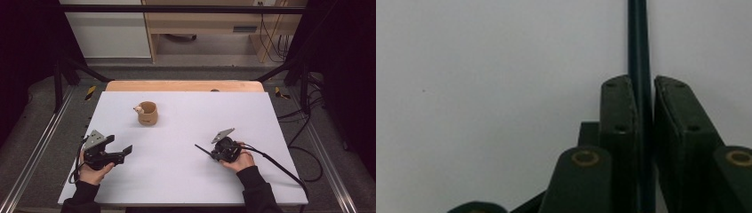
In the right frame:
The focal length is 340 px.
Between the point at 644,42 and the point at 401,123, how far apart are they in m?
0.086

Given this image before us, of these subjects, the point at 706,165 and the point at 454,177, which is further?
the point at 454,177

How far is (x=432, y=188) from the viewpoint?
0.118 m

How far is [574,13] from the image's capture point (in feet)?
0.395

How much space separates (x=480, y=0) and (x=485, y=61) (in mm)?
24

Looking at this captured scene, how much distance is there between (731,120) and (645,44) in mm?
38

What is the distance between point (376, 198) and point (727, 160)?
10.9 centimetres

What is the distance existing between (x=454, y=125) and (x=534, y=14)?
4.7 cm

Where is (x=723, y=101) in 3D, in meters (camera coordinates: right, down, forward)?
(0.053, -0.001, 0.105)

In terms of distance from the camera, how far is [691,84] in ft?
0.356

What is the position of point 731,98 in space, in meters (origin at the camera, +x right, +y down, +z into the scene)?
(0.055, -0.002, 0.105)

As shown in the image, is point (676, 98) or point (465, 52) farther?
point (465, 52)

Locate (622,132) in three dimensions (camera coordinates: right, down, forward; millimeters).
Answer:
(12, 6, 70)

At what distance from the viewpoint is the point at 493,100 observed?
0.120 metres

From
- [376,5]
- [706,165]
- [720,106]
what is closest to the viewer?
[706,165]

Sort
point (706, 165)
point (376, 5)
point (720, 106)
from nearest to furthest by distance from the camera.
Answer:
point (706, 165) → point (720, 106) → point (376, 5)

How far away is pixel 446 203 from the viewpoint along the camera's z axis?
11.6 cm

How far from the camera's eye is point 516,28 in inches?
4.85

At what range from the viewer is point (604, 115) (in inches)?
3.01

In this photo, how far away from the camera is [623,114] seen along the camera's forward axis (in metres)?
0.077

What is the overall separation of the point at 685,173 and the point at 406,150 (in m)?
0.093

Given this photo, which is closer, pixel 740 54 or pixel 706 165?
pixel 706 165

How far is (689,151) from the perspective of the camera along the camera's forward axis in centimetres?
6.8
